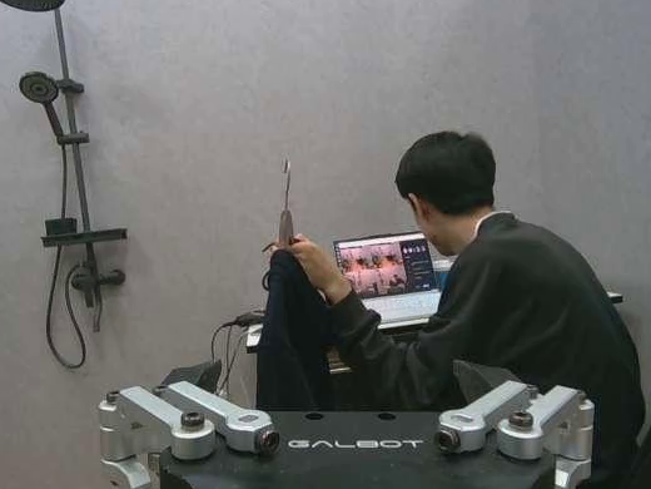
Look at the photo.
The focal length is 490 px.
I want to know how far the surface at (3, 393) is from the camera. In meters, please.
1.86 meters

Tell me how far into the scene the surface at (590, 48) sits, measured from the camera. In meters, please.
1.72 meters

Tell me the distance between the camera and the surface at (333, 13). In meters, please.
1.95 meters

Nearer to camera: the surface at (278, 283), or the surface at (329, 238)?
the surface at (278, 283)

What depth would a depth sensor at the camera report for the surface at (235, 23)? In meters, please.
1.91 meters

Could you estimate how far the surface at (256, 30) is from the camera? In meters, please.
1.92 meters

